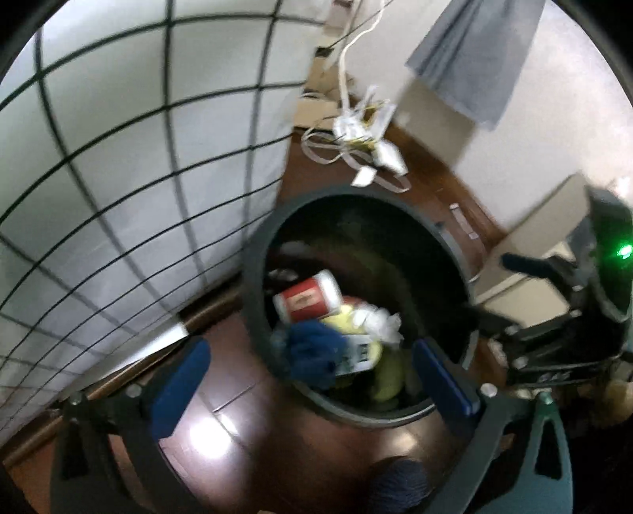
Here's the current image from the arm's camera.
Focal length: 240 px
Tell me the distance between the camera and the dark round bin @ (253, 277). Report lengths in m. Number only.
0.180
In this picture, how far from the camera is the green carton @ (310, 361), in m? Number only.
Not found
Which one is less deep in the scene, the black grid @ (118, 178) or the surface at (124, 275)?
black grid @ (118, 178)
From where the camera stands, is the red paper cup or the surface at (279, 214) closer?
surface at (279, 214)
